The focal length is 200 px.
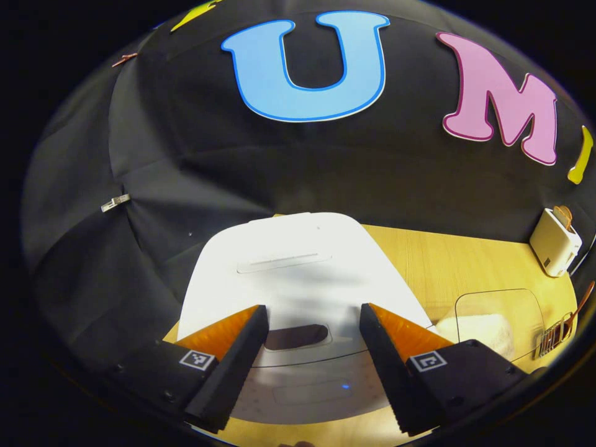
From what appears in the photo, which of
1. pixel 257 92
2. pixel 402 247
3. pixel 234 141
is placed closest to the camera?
pixel 257 92

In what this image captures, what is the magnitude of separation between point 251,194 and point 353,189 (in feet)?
0.973

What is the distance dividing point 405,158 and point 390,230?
10.68 inches

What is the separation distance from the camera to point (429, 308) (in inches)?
11.77

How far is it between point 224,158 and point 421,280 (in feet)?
1.923

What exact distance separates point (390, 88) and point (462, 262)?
1.608 feet

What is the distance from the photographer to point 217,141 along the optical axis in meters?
0.432

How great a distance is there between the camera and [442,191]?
0.358 metres

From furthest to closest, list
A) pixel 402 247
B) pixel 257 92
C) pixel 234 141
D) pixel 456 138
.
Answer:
1. pixel 402 247
2. pixel 234 141
3. pixel 257 92
4. pixel 456 138

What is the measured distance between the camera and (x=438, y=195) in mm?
371

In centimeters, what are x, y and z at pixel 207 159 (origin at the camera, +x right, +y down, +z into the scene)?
(-25.3, -20.1, 48.6)

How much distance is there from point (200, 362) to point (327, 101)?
16.13 inches

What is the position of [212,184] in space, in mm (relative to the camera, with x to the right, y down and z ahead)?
(-265, -136, 565)

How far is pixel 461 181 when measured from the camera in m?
0.317

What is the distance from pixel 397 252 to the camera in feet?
1.491

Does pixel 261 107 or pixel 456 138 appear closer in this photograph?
pixel 456 138

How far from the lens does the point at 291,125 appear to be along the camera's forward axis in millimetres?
357

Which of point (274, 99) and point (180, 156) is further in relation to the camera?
point (180, 156)

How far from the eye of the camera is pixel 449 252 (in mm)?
420

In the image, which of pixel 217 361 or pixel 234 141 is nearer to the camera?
pixel 217 361

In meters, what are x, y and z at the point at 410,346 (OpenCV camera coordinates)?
(0.062, 0.079, 0.078)

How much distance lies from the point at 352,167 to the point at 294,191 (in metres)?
0.173

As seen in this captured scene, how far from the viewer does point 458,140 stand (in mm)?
254
